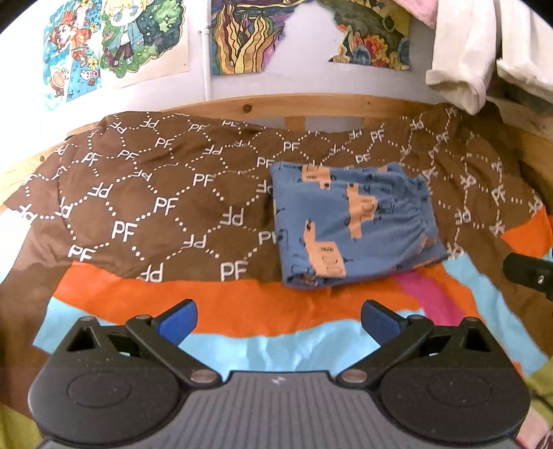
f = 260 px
- Identify whichever of pixel (179, 146) and pixel (395, 295) lies farther from the camera.
- Pixel (179, 146)
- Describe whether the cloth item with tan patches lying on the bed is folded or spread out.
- folded
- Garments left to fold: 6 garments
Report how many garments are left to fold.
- There are 6 garments left to fold.
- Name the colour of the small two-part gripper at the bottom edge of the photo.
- black
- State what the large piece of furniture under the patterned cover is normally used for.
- sleeping or resting
- what is distance of pixel (413, 300) to the camera
(in inches)
- 9.9 inches
- Which sits closer to the camera, the wooden bed rail @ (311, 107) or the blue pants @ (352, 225), in this frame?
- The blue pants
- Tell me how far into the scene pixel (395, 96) sits, measured from the camera. (in inches)
- 23.2 inches
